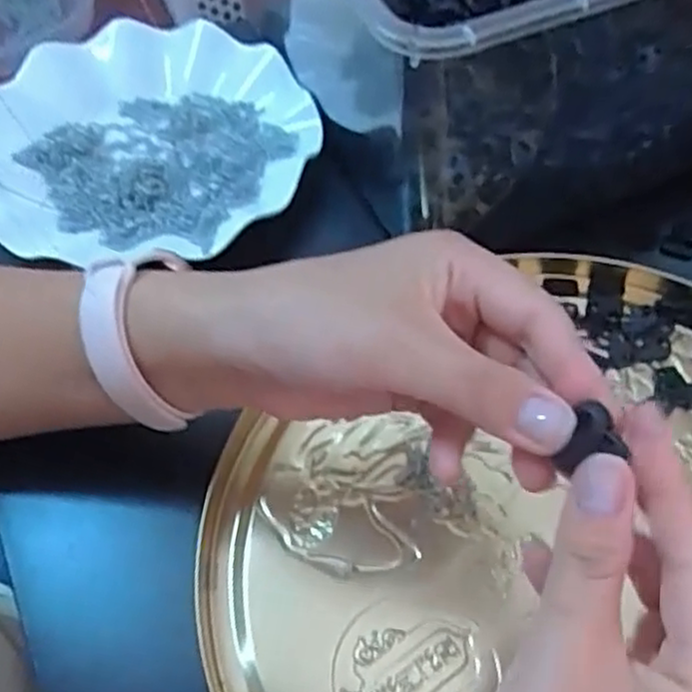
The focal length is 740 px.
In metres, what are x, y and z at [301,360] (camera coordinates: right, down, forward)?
(-0.013, 0.006, 0.231)

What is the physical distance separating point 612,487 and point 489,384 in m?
0.046

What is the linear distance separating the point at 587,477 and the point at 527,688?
5.7cm

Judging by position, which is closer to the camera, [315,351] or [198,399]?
[315,351]

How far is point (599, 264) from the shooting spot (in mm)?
373

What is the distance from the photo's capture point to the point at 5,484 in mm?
332

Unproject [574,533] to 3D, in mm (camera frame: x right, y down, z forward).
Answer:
(61, 50, 187)

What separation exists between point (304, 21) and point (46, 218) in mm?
186

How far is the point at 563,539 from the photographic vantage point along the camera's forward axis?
0.618ft

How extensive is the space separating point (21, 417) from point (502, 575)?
205 millimetres

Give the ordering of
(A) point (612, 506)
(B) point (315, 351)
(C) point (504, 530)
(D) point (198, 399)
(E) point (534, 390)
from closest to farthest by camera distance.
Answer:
(A) point (612, 506) → (E) point (534, 390) → (B) point (315, 351) → (D) point (198, 399) → (C) point (504, 530)

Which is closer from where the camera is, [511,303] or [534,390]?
[534,390]

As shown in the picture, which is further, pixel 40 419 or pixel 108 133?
pixel 108 133

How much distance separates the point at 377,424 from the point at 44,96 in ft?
0.916

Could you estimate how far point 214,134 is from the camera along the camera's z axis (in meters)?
0.447

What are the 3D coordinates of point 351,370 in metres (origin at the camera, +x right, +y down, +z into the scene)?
(0.002, 0.008, 0.223)

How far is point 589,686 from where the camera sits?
17.2cm

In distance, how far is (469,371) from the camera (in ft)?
0.700

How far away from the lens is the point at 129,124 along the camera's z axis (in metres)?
0.454

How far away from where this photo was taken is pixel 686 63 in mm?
438

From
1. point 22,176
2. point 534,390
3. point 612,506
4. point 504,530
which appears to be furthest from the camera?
point 22,176

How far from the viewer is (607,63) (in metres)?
0.455

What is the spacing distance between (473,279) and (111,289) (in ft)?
0.406
